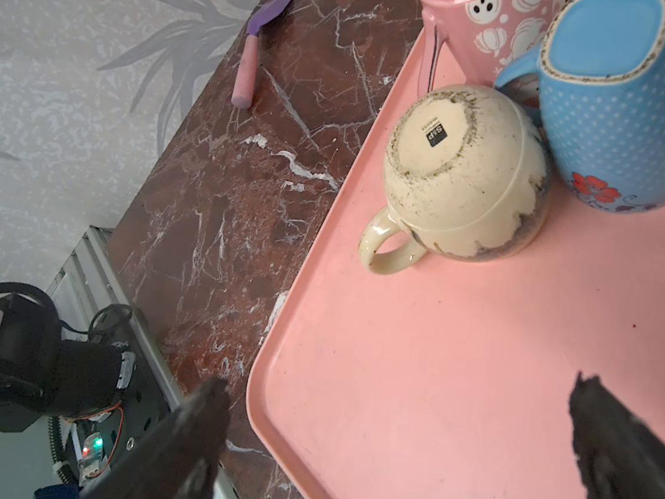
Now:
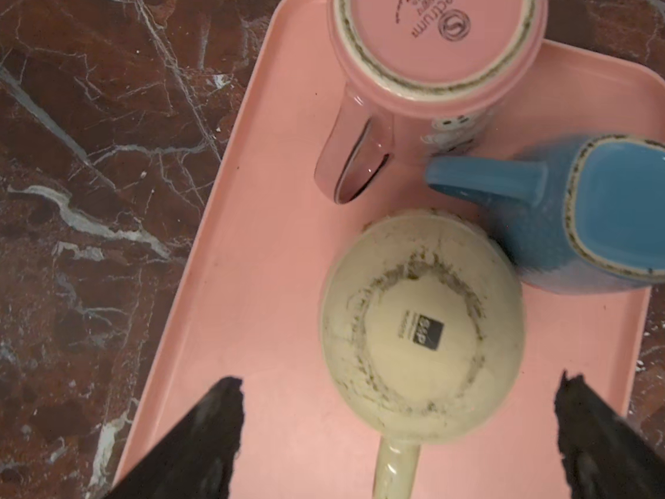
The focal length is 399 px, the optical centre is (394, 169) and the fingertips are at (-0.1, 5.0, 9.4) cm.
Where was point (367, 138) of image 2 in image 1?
[440, 51]
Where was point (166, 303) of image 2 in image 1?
[327, 213]
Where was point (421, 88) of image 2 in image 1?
out of view
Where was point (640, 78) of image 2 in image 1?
out of view
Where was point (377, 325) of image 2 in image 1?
[405, 134]
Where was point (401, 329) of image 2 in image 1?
[423, 139]
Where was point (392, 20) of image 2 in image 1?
out of view
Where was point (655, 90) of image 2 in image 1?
out of view
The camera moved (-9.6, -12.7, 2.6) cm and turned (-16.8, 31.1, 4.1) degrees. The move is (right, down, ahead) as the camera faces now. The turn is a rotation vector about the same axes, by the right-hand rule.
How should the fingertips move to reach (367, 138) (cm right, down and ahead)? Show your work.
Same point in image 1: (440, 51)
Lens distortion: small
With the camera's turn undone = (440, 51) rotated by (16.8, -31.1, -4.1) degrees = (182, -113)
Disparity in y = -113 - 138 = -251 px
Pixels from centre = -113 - 169 = -282 px
Depth = (focal length * move down - pixels from centre * move ahead) / disparity = (399 * (-12.7) - (-282) * 2.6) / (-251) = (-5067.3 - (-733.2)) / (-251) = -4334.1 / (-251) = 17.3 cm
Right of the camera = (x - centre x) * depth / focal length = (367 - 394) * 17.3 / 399 = -1.2 cm
Down from the camera = (y - centre y) * depth / focal length = (138 - 169) * 17.3 / 399 = -1.3 cm
From the fingertips = (right, down, depth) - fingertips = (-1.2, -1.3, 17.3) - (-0.1, 5.0, 9.4) = (-1.1, -6.3, 7.9) cm
Would the fingertips close on that exact spot? no
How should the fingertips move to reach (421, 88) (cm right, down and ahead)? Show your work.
Same point in image 1: out of view, so can't triangulate
Depth: about 14.5 cm
Right of the camera: about 1.0 cm
Down from the camera: about -2.7 cm
From the fingertips = (right, down, depth) - fingertips = (1.0, -2.7, 14.5) - (-0.1, 5.0, 9.4) = (1.1, -7.7, 5.1) cm
Would the fingertips close on that exact spot? no
